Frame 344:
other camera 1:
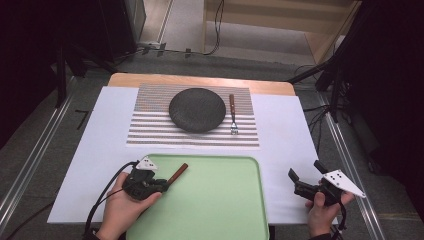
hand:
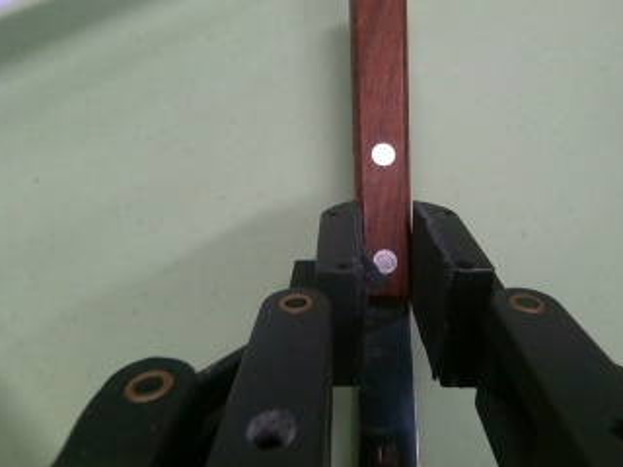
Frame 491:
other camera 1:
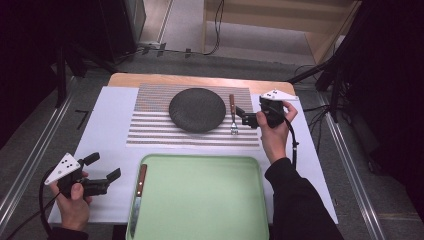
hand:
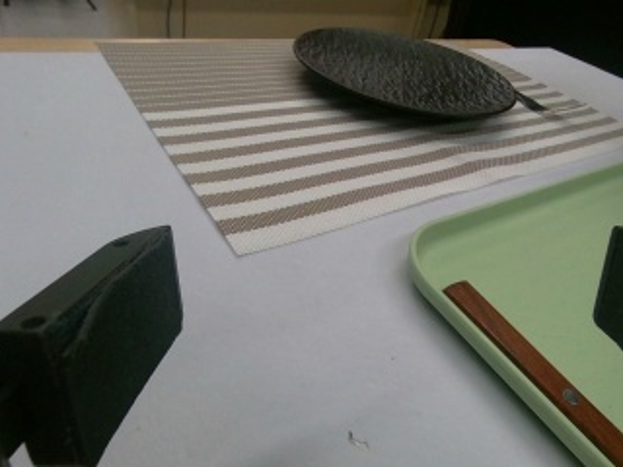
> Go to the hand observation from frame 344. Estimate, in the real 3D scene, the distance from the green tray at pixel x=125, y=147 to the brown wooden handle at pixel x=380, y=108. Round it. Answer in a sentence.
The distance from the green tray at pixel x=125, y=147 to the brown wooden handle at pixel x=380, y=108 is 7 cm.
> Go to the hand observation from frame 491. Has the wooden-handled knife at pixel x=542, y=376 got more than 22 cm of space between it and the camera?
No
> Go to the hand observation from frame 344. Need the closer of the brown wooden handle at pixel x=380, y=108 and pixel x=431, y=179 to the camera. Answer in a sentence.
Weighing the brown wooden handle at pixel x=380, y=108 against pixel x=431, y=179 for camera distance, the nearer is the brown wooden handle at pixel x=380, y=108.
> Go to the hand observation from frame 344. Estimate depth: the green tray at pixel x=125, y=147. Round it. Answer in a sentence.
Relative to the camera, the green tray at pixel x=125, y=147 sits at a depth of 11 cm.
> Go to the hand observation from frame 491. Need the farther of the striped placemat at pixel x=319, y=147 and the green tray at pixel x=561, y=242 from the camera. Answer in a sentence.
As for the striped placemat at pixel x=319, y=147 and the green tray at pixel x=561, y=242, the farther away is the striped placemat.
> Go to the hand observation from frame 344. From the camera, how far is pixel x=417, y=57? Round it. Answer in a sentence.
Along the camera's viewing axis, pixel x=417, y=57 is 14 cm out.
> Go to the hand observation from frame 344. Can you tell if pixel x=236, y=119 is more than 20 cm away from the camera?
No
